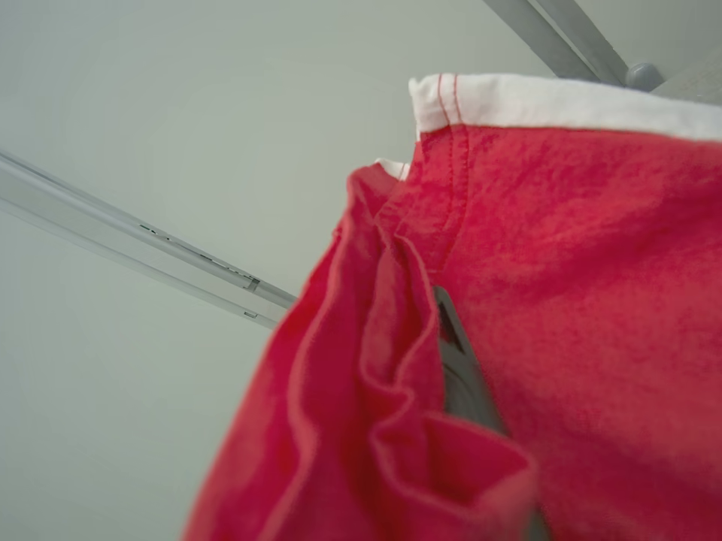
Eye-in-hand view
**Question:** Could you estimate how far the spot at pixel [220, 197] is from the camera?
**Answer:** 973 millimeters

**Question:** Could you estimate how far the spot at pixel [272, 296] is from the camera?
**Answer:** 1212 millimeters

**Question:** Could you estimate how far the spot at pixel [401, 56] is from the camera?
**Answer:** 568 millimeters

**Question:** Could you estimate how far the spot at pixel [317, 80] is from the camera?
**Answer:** 644 millimeters

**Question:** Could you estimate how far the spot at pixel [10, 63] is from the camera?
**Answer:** 630 millimeters

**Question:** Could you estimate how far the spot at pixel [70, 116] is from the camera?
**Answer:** 873 millimeters

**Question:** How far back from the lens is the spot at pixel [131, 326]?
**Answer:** 850 millimeters

